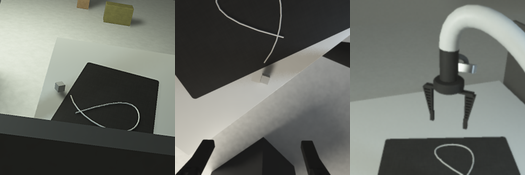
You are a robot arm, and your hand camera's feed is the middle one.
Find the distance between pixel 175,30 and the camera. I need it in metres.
0.377

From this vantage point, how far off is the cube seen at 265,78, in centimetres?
39.3

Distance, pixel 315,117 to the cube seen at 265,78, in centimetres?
99.5

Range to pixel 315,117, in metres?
1.224

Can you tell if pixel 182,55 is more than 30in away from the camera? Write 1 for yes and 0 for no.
0

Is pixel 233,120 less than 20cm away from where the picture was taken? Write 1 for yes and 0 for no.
0

